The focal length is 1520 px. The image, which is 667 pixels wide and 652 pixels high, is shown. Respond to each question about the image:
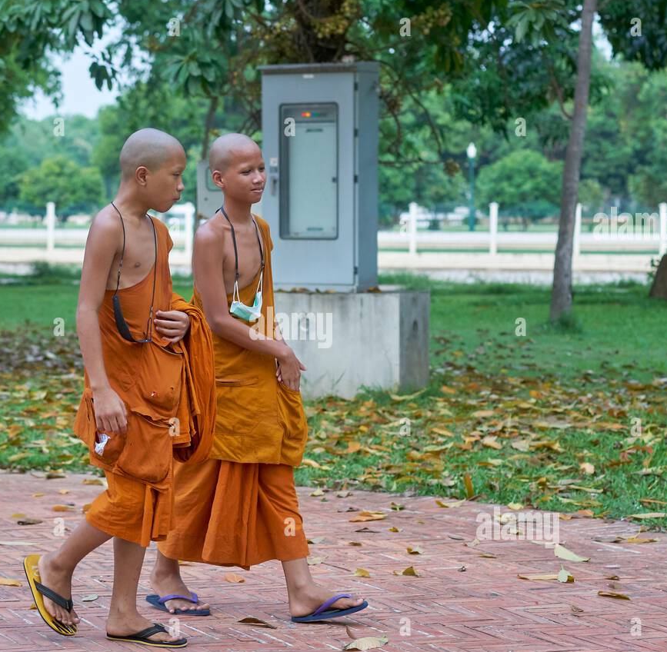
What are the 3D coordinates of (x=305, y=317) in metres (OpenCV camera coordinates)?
(-0.24, -0.07, 12.79)

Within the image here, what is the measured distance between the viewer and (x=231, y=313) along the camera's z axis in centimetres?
578

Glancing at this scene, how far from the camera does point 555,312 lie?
1999cm

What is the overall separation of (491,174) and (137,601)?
58.7 metres

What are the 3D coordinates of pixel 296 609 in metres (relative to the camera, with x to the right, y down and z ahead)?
(-0.14, 1.09, 5.83)

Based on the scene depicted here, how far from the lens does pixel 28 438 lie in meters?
10.6

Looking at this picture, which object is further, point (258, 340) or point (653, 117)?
point (653, 117)

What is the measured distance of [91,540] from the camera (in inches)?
214

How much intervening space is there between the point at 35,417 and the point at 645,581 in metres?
6.30

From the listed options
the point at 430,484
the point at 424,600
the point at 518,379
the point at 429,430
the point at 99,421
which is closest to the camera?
the point at 99,421

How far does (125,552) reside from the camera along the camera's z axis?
547 centimetres

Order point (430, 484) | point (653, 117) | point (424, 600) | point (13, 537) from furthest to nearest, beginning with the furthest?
point (653, 117) → point (430, 484) → point (13, 537) → point (424, 600)

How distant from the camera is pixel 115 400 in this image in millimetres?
5179

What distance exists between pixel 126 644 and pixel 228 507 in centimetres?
65

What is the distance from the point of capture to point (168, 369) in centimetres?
540

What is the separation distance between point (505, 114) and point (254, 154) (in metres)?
18.2

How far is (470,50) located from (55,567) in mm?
20363

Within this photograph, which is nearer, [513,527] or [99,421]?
[99,421]

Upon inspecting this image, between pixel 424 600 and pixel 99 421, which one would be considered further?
pixel 424 600

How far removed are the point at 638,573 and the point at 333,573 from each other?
134cm

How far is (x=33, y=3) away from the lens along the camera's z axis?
12.8 m

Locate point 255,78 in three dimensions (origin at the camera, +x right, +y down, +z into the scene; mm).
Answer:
(-851, -2713, 16664)

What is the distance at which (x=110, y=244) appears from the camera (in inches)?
208
